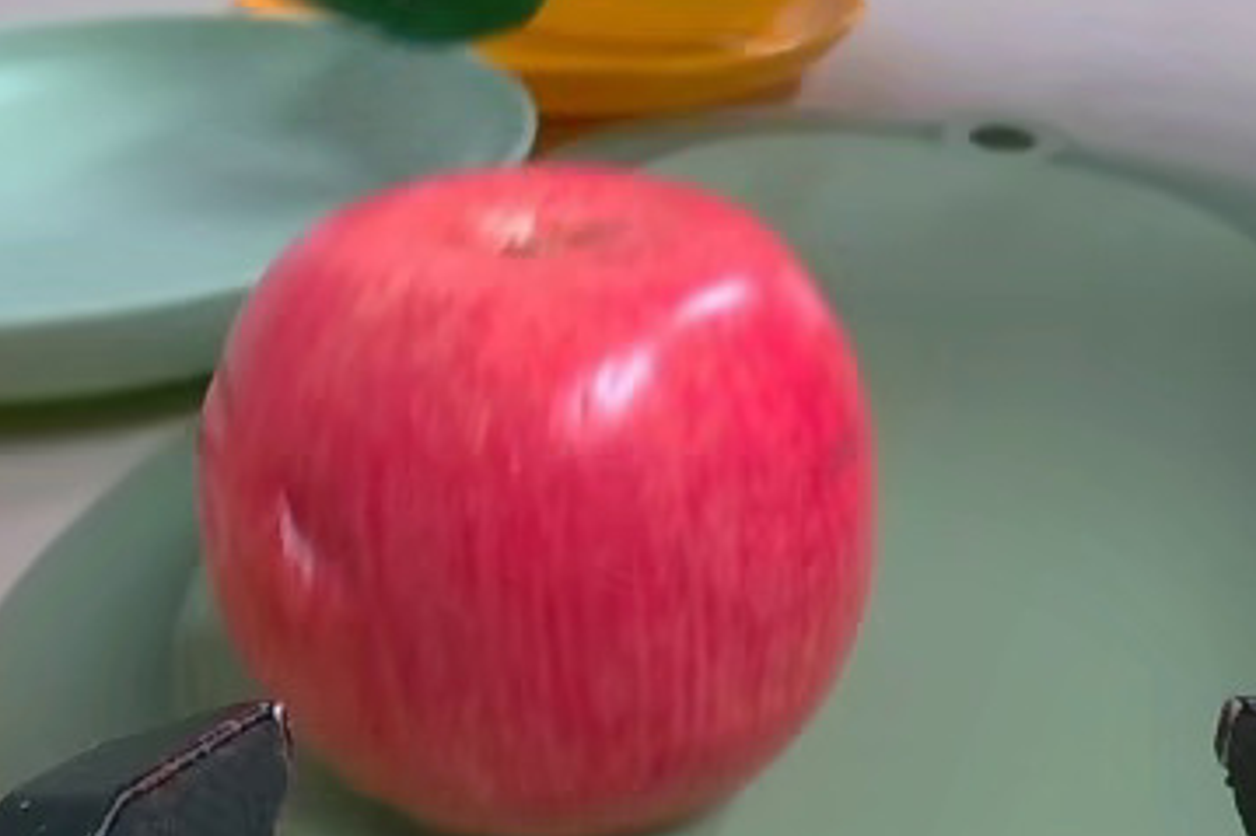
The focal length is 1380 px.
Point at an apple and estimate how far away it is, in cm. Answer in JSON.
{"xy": [537, 431], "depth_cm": 12.9}
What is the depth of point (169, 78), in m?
0.361
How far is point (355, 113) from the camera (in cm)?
34.5
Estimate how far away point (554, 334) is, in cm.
13.2
